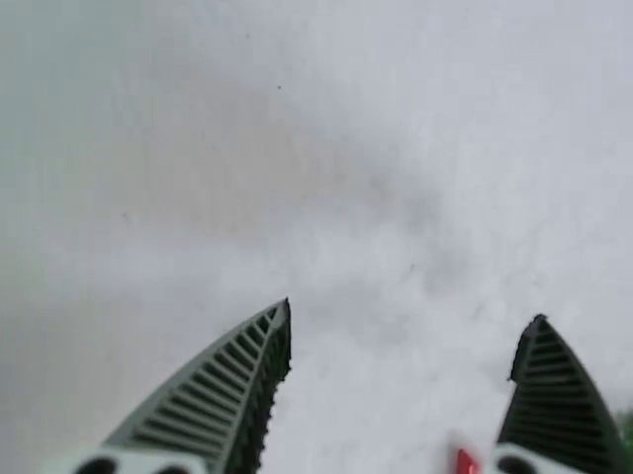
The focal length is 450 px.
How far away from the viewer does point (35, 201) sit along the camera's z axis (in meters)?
0.136

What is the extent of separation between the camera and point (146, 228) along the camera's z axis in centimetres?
13.9

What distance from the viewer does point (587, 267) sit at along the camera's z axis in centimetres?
15.0

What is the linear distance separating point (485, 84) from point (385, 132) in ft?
0.116

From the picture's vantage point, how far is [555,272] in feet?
0.490

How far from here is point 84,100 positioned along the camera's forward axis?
13.5cm

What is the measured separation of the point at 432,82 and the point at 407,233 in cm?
4.8

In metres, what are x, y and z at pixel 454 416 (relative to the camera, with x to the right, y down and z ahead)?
(0.046, 0.060, 0.151)

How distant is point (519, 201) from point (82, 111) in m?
0.140

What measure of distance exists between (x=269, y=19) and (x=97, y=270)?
9.3cm

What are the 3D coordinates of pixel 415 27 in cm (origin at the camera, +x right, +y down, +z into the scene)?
(3.1, -6.6, 13.9)

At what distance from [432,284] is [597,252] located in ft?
0.187

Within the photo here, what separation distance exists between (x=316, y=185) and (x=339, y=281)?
0.032 m

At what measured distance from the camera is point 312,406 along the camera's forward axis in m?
0.147

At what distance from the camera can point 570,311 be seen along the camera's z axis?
0.151 metres

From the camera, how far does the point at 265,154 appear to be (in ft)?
0.458

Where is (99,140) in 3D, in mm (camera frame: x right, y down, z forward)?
(-66, -30, 136)

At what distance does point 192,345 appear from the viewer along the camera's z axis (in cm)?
14.3
